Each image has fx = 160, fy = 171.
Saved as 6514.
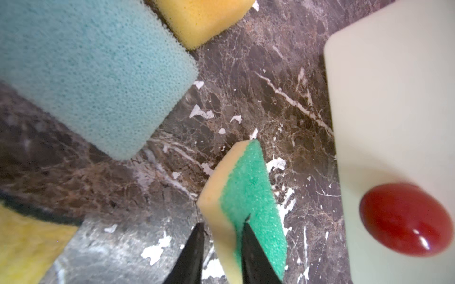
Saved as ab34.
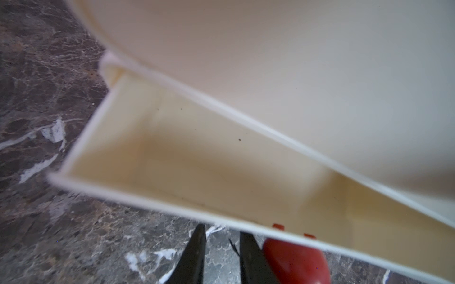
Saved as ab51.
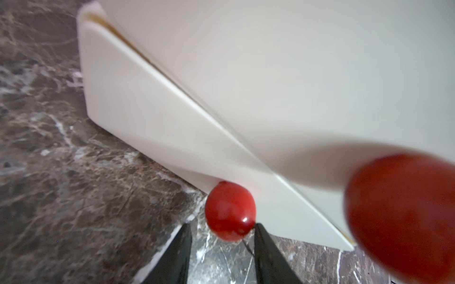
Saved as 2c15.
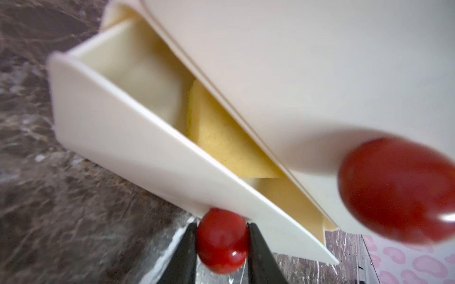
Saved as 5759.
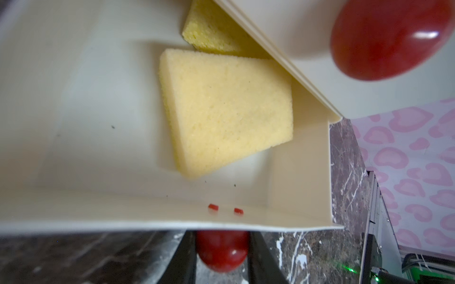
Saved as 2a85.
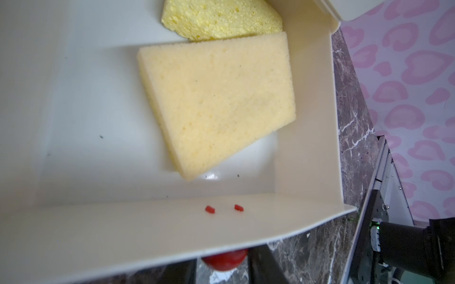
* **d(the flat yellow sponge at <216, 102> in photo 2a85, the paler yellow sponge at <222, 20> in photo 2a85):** 65 millimetres
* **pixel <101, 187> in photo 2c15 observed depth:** 87 millimetres
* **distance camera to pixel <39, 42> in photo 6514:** 68 millimetres
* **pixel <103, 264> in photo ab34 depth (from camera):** 138 millimetres
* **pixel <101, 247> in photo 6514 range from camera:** 104 millimetres
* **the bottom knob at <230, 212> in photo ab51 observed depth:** 86 millimetres
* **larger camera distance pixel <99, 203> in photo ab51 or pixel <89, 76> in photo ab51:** pixel <99, 203> in photo ab51
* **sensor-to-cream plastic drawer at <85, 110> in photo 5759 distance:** 86 millimetres
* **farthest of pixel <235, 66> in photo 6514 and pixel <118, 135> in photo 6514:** pixel <235, 66> in photo 6514
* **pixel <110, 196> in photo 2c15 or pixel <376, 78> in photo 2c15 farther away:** pixel <110, 196> in photo 2c15
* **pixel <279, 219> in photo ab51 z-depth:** 123 millimetres
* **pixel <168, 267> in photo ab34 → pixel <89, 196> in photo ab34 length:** 97 millimetres
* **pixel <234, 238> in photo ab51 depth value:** 89 millimetres
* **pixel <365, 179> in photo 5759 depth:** 446 millimetres
